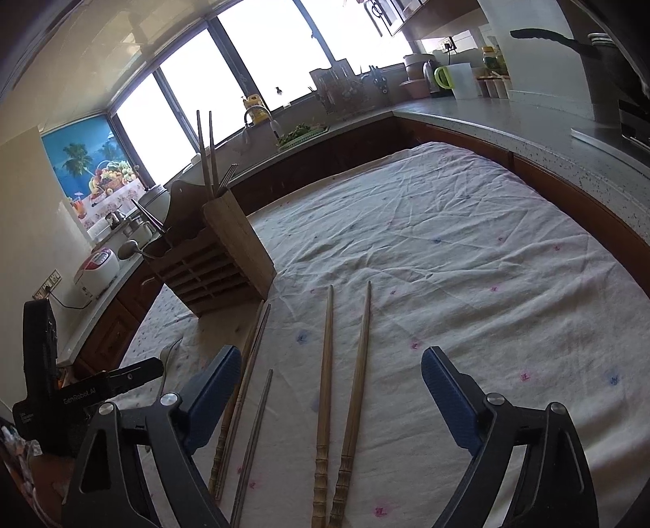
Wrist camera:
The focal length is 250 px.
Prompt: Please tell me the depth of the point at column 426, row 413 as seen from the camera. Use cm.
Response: 13.3

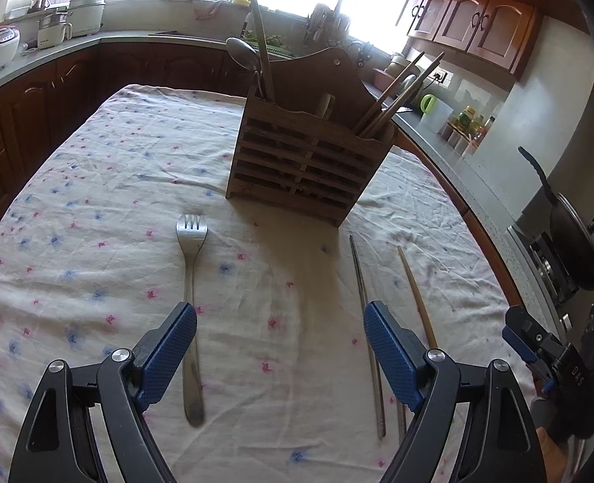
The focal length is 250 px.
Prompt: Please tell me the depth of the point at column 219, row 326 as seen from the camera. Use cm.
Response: 17.3

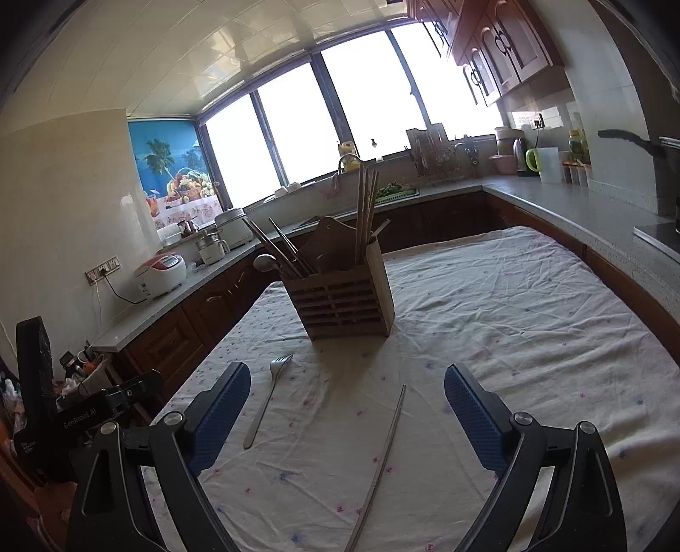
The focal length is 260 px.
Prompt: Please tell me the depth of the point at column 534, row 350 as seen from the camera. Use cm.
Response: 24.5

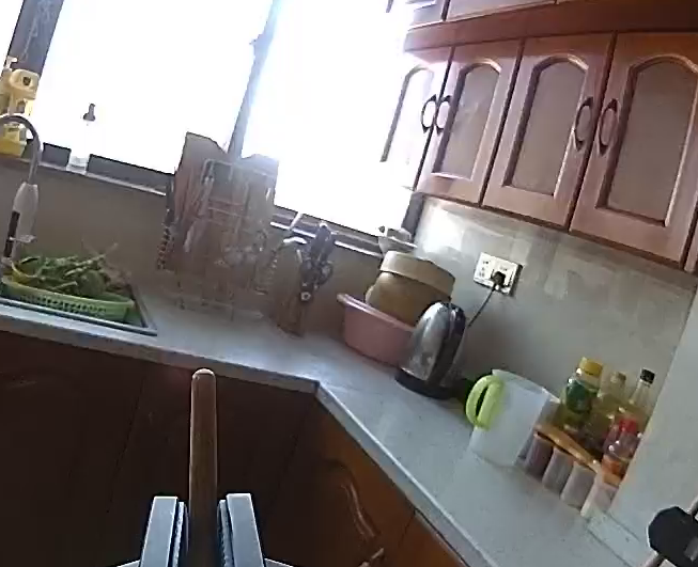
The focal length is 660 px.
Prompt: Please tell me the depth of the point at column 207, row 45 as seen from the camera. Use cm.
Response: 185.0

